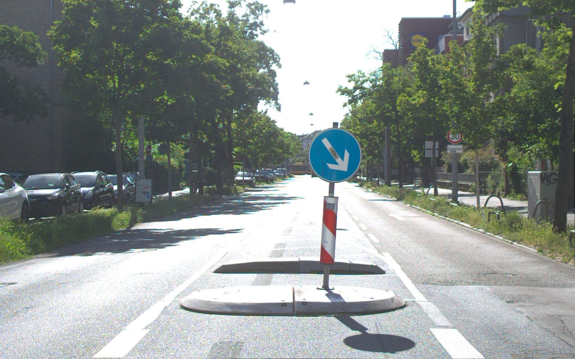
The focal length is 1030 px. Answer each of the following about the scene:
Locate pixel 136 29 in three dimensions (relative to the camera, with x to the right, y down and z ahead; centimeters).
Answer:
(-447, -436, 3069)

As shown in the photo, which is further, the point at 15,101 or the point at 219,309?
the point at 15,101

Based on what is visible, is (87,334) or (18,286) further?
(18,286)

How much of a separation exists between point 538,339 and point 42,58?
5276 cm

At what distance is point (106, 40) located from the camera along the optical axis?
30.7m

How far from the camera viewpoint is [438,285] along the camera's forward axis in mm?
13885

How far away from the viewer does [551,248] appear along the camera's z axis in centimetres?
2014

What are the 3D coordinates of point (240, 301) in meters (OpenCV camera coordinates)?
(-0.48, 1.33, 10.91)

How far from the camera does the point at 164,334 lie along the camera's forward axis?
9.57 m

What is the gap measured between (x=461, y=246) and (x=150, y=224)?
489 inches

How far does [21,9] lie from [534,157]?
35.6 m

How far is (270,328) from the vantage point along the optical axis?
9.74 metres

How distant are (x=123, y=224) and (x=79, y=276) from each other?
14.1 meters

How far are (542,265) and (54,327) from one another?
32.2ft

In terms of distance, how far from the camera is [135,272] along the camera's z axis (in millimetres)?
15694

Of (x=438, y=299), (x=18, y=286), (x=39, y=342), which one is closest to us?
(x=39, y=342)

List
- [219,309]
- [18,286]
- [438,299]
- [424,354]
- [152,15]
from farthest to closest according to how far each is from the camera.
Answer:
[152,15] → [18,286] → [438,299] → [219,309] → [424,354]

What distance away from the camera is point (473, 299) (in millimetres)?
12456

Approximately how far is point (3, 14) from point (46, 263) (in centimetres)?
4056

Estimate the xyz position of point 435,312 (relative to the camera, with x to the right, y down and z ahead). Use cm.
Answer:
(161, 146, 1100)

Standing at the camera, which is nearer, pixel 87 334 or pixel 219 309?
pixel 87 334

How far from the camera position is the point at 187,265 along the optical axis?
1671cm

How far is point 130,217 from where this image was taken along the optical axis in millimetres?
30418
